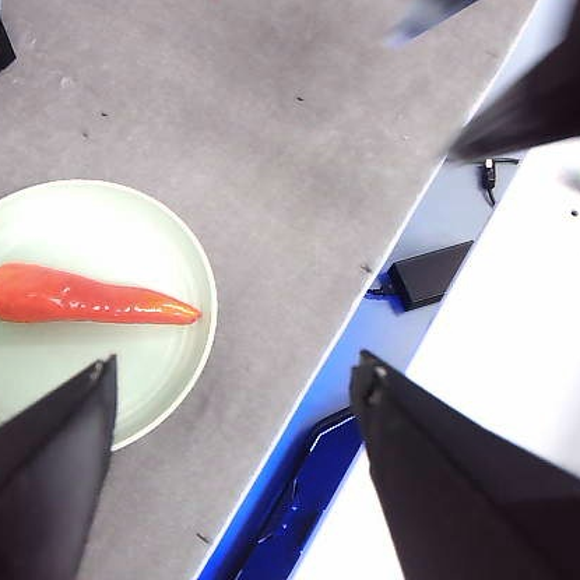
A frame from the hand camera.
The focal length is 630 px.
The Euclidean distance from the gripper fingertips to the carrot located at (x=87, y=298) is 30.9 centimetres.
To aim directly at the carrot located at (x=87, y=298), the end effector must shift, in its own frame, down.
